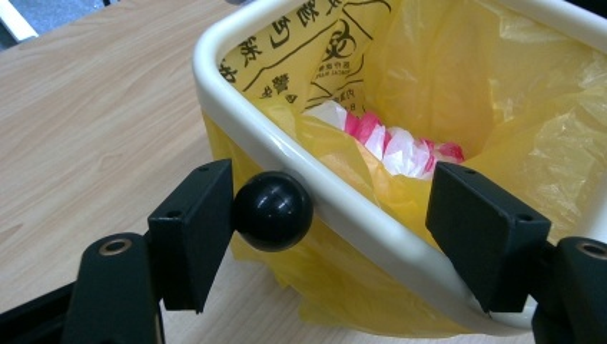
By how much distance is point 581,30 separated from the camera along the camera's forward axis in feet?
0.52

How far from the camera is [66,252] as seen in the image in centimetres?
22.2

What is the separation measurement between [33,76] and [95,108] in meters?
0.08

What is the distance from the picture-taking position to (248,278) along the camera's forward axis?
0.22 metres

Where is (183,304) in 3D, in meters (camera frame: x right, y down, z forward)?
(-0.028, 0.031, 0.072)

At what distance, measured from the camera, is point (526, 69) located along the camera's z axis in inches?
7.03

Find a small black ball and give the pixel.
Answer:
(274, 211)

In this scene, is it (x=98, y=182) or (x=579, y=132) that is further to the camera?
(x=98, y=182)

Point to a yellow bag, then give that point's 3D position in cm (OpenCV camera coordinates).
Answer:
(443, 79), at (9.7, -6.5, 21.6)

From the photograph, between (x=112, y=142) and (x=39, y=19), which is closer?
(x=112, y=142)

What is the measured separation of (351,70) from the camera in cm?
22.7

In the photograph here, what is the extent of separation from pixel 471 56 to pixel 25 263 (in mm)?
333

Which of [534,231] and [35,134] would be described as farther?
[35,134]

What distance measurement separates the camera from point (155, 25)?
1.147ft

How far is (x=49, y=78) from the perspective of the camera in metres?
0.30

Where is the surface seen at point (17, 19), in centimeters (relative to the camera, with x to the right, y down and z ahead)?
(-108.2, -57.9, 117.4)

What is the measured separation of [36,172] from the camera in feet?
0.83

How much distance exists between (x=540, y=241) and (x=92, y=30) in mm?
429

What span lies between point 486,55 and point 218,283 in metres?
0.23
